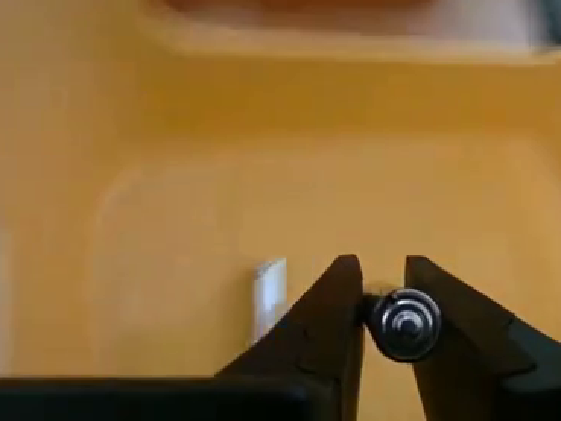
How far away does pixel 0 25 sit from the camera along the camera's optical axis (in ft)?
0.323

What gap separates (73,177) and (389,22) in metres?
0.142

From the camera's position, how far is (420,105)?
0.158 metres

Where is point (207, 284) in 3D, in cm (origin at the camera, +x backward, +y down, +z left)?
(-15.9, 2.3, 2.2)

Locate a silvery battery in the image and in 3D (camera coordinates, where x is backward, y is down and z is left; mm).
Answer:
(405, 324), at (-77, 18, -20)

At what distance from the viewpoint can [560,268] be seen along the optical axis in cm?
18.2

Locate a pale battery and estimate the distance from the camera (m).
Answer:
(268, 294), 0.161 m

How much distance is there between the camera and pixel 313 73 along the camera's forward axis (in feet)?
0.461

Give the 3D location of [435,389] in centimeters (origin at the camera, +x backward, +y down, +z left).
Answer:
(-7.9, 2.9, -2.5)

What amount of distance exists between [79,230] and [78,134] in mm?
29

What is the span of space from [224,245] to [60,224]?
0.047m

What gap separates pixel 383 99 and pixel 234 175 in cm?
5.5

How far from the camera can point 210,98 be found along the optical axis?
14.4 centimetres

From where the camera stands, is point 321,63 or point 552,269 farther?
point 552,269

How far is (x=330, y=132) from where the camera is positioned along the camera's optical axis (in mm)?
167

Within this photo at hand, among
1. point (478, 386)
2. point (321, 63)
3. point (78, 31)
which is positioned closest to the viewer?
point (478, 386)

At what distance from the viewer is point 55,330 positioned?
5.43 inches

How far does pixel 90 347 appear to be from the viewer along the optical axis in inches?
5.75

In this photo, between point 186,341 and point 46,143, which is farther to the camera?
point 186,341
